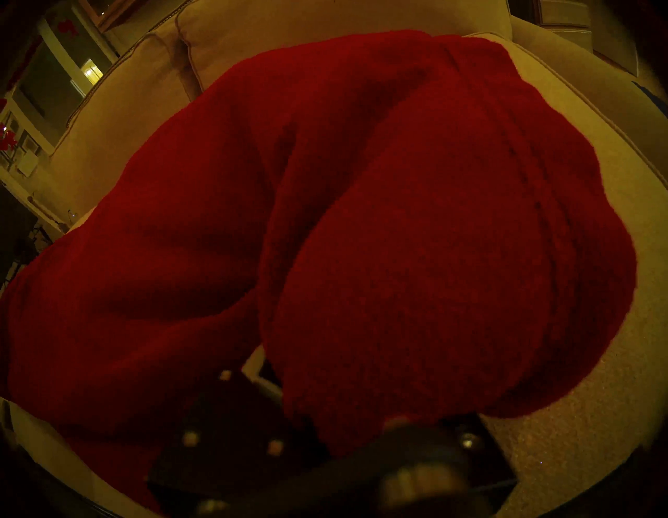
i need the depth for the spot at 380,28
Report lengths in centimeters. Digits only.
35.3

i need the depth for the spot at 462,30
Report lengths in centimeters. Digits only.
33.9

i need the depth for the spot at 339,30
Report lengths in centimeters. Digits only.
36.3

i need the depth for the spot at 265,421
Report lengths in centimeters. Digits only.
6.4

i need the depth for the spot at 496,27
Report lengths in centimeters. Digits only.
33.4

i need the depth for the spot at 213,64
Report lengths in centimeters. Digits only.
43.6

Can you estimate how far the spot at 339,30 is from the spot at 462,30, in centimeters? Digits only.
20.3

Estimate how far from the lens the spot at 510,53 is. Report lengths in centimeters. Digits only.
26.1

